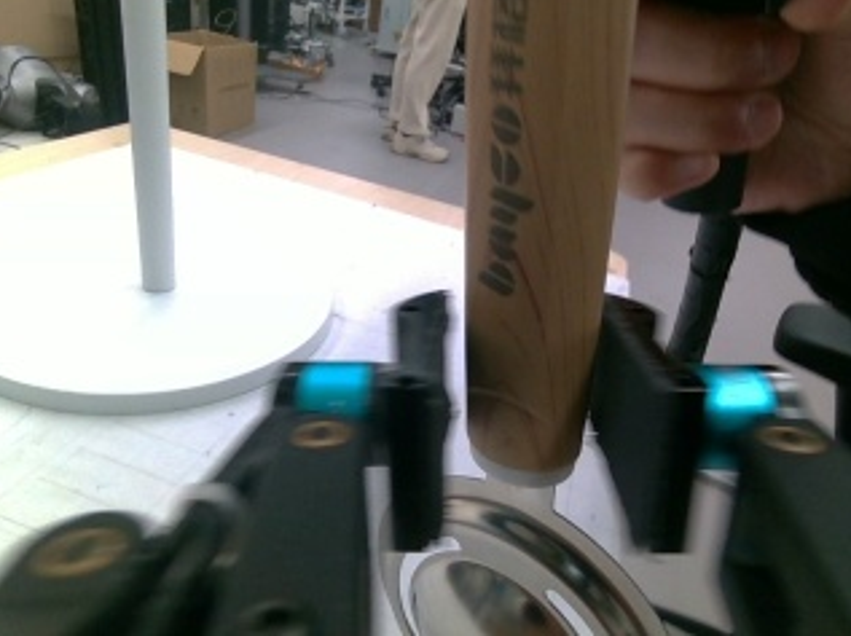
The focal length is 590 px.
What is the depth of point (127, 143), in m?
0.58
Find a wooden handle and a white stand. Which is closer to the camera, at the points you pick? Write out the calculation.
Wooden handle: pixel (548, 38), depth ≈ 7.3 cm
White stand: pixel (79, 344), depth ≈ 29.6 cm
Comparison: 7.3 < 29.6
Closer: wooden handle
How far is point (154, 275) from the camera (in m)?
0.34
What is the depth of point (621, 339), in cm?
8.3
